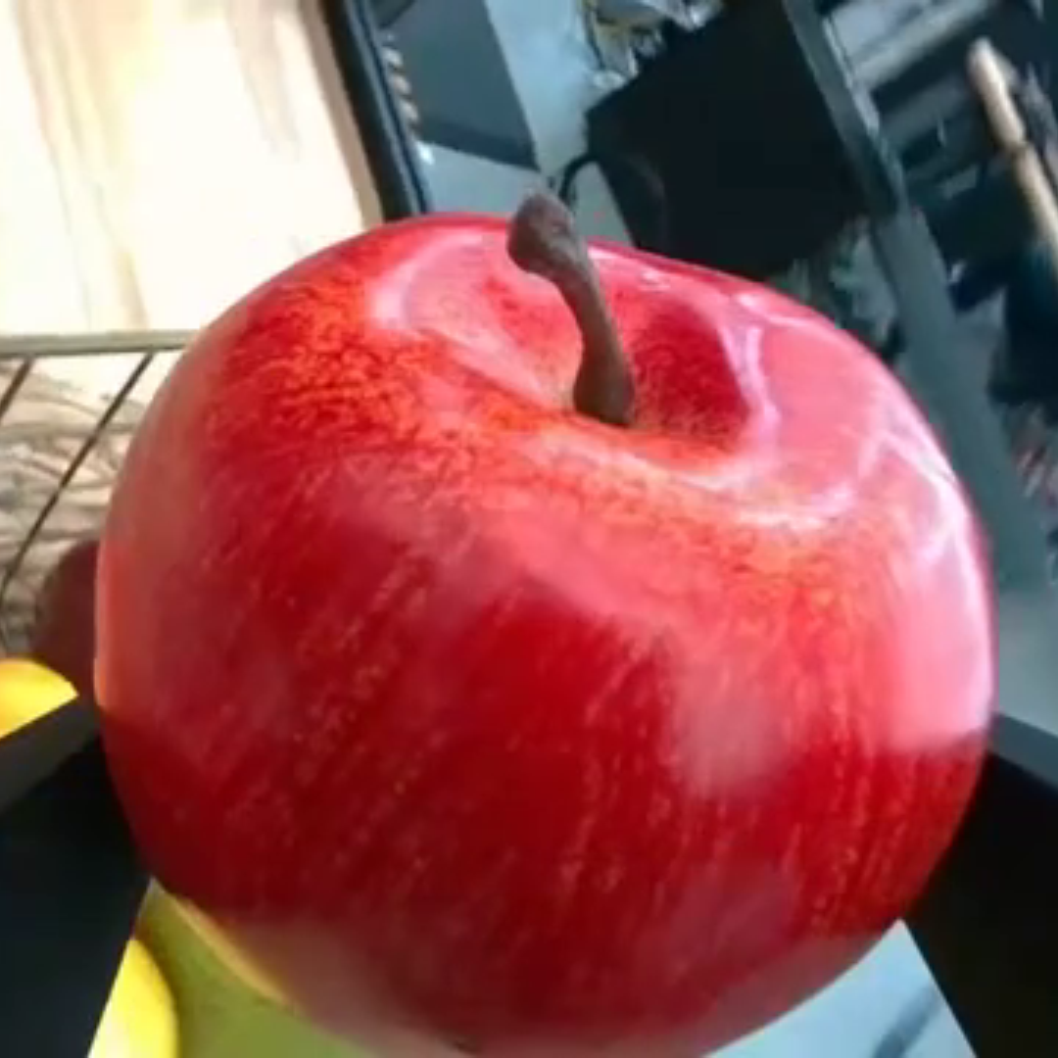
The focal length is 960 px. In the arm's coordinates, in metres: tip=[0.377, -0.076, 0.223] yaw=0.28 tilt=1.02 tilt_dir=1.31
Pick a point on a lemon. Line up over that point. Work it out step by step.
Lemon: at (19, 692)
Spot straight below the gripper: (519, 697)
Error right in the picture ≈ -0.010 m
Error up in the picture ≈ 0.033 m
Picture right, in the arm's axes = (cos(yaw), sin(yaw)) = (cos(0.28), sin(0.28)) = (0.961, 0.276)
Picture up, in the arm's axes = (-sin(yaw), cos(yaw)) = (-0.276, 0.961)
Move = error right × picture right + error up × picture up = -0.010 × (0.961, 0.276) + 0.033 × (-0.276, 0.961) = (-0.019, 0.029) m
Target = tip + move = (0.377, -0.076) + (-0.019, 0.029) = (0.358, -0.047) m
Length of the move = √((-0.019)² + 0.029²) = 0.035 m
Lined up before moving (within 0.02 m)? 0.035 ≥ 0.02, so no
